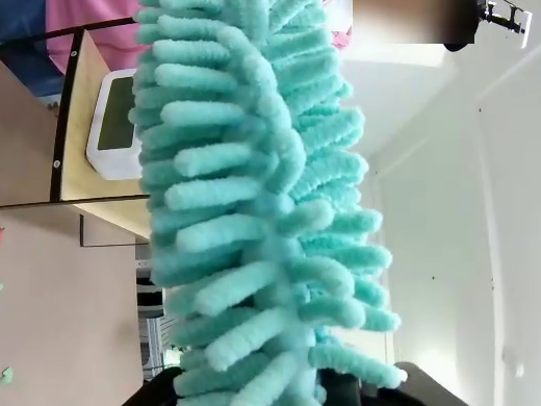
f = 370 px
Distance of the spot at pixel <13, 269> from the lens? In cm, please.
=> 43.1
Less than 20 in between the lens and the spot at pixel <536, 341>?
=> No.
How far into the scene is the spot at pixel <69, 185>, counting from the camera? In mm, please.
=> 330
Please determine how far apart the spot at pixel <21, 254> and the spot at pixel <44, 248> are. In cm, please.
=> 7.8
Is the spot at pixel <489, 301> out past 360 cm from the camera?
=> No.
